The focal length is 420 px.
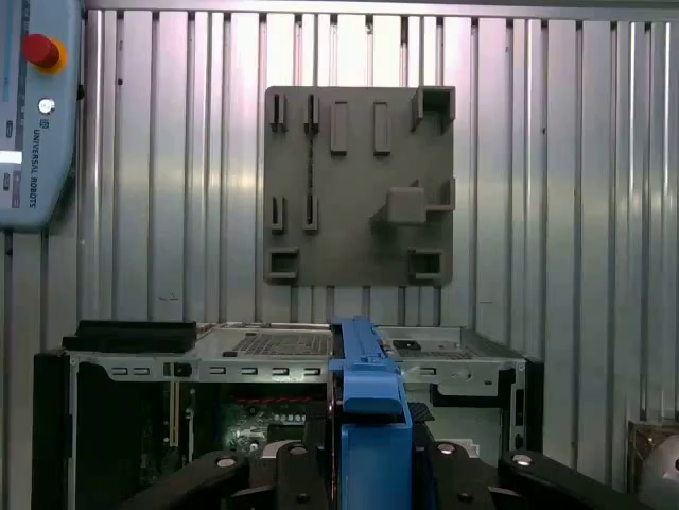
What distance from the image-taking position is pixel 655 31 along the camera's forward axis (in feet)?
1.568

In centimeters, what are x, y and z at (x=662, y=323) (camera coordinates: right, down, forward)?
(37.2, 7.3, 47.6)

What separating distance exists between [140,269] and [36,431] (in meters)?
0.208

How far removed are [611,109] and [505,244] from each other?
0.200 metres

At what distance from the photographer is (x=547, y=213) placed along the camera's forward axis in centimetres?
47.5

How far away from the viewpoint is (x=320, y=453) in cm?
11.2

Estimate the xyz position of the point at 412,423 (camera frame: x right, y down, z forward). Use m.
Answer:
(0.026, 0.057, 0.145)

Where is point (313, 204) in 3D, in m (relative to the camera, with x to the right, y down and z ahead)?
(-0.024, -0.057, 0.439)

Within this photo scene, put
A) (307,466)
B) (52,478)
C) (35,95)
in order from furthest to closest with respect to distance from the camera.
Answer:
1. (35,95)
2. (52,478)
3. (307,466)

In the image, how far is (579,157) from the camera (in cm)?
47.7

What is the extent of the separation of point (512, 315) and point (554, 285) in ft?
0.191

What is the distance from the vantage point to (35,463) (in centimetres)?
29.1

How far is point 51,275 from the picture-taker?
0.466 metres

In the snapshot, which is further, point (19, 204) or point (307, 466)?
point (19, 204)

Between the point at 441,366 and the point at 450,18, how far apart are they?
394 millimetres

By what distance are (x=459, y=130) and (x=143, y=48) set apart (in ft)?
1.204

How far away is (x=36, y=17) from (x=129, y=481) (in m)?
0.481

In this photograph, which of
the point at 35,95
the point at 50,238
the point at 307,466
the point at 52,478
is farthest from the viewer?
the point at 50,238

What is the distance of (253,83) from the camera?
47.0 cm

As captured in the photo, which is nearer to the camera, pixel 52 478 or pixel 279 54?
pixel 52 478

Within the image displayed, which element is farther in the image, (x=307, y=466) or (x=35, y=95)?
(x=35, y=95)

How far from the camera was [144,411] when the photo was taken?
44.6 cm

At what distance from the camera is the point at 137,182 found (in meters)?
0.468
